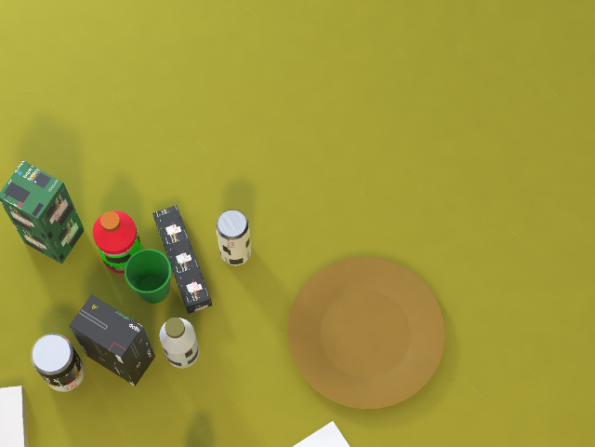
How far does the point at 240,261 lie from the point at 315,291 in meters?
0.135

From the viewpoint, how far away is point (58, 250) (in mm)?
1998

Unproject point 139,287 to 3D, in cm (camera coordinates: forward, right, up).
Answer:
(203.0, -26.4, -10.7)

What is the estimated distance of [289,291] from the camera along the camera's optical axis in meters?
2.033

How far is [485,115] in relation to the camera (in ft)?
7.065

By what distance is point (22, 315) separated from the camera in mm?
2016

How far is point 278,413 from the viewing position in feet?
6.426

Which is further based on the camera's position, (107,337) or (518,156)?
(518,156)

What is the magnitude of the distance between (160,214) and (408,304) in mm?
442

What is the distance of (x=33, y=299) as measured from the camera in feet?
6.646

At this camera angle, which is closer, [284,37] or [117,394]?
[117,394]

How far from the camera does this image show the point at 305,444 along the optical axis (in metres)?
1.935

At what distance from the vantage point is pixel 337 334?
2.002 m

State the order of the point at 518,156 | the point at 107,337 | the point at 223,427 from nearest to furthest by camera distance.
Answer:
the point at 107,337
the point at 223,427
the point at 518,156

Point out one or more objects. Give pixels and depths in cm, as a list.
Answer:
- can (233,237): 192.5 cm
- bottle (179,343): 187.7 cm

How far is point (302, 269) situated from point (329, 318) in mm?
98

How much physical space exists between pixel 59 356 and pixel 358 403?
479 mm

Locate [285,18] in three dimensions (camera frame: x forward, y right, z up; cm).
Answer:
(222.2, -2.1, 37.6)
